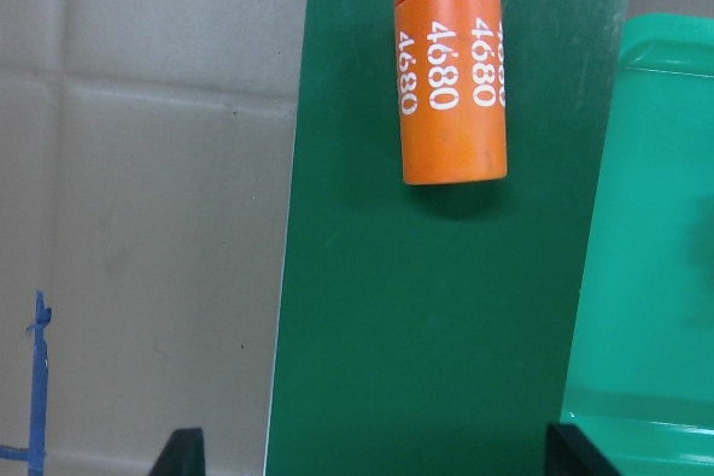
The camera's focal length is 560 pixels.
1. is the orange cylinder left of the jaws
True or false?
False
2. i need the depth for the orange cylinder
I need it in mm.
228
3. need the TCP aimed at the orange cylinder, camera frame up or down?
up
